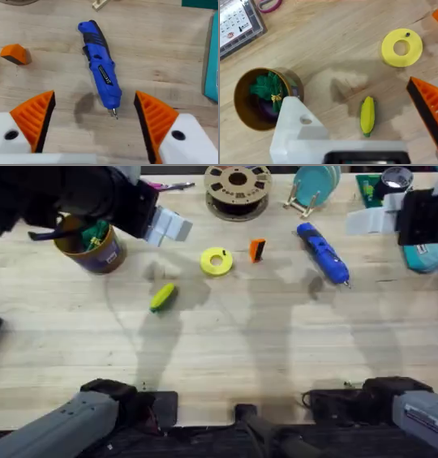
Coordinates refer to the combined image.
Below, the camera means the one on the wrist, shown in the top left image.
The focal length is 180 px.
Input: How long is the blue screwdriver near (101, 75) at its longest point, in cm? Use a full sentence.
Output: Along its longest axis, the blue screwdriver near (101, 75) measures 19.9 centimeters.
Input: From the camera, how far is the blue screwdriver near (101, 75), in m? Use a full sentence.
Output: In camera coordinates, the blue screwdriver near (101, 75) has a depth of 0.371 meters.
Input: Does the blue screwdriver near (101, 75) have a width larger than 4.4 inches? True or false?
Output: False
